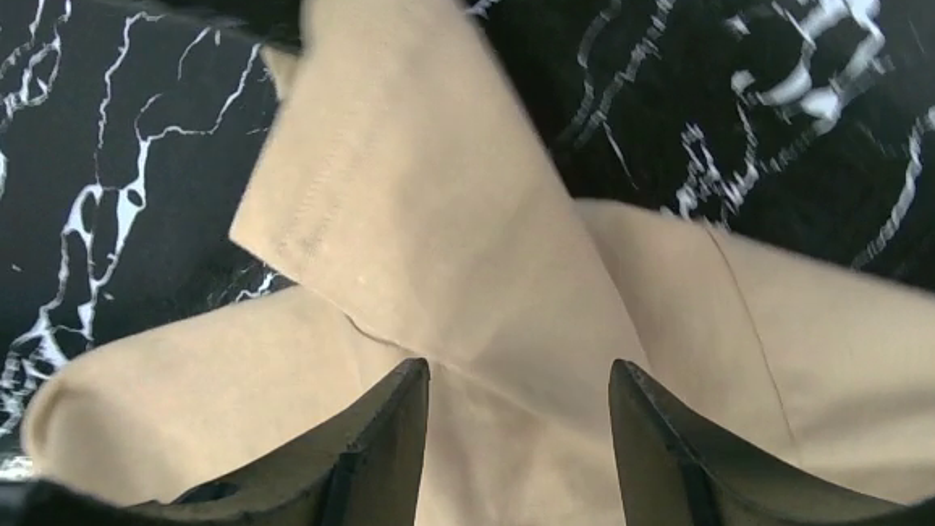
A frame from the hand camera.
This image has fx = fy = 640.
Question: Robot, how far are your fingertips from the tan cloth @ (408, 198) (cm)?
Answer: About 5.3 cm.

